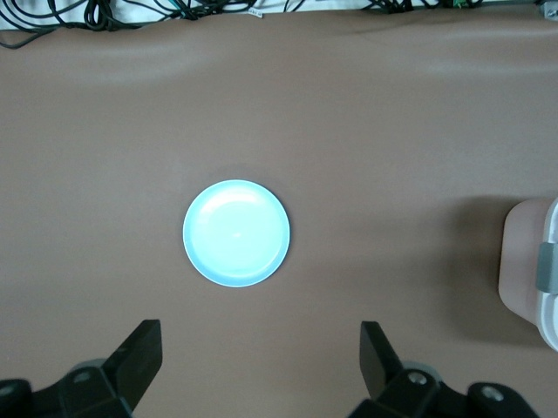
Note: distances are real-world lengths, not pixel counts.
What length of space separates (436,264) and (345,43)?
0.42m

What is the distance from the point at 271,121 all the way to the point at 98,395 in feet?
1.79

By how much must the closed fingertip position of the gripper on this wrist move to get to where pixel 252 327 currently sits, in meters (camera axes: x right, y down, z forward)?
(-0.042, 0.144, 0.440)

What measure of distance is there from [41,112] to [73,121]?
63 millimetres

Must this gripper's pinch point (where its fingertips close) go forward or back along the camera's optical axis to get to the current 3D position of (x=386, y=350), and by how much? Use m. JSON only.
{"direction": "back", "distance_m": 0.041}

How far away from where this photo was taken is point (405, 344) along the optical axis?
0.59 meters

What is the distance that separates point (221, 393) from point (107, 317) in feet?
0.82

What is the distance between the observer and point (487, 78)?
1.897 feet

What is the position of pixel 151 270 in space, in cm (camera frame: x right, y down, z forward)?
(-23.6, 10.4, 60.9)

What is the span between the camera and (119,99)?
60.5cm

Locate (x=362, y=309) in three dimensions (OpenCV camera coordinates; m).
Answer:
(0.142, 0.171, 0.596)

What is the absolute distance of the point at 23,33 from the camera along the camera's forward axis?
0.61 metres

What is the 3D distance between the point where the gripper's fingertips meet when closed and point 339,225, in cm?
44.6

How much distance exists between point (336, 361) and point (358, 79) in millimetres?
500

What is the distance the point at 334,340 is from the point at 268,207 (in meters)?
0.27

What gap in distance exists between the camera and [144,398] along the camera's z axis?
616mm

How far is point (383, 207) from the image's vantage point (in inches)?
23.24

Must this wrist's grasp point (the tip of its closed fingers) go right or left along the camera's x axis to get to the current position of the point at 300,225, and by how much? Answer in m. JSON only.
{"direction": "right", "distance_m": 0.043}

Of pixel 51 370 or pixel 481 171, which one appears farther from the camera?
pixel 51 370

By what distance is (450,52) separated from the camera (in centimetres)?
58.0

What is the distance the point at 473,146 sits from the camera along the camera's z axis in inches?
22.91

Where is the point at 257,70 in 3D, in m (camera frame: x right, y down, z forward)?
(-0.043, -0.250, 0.594)

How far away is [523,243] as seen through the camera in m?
0.51
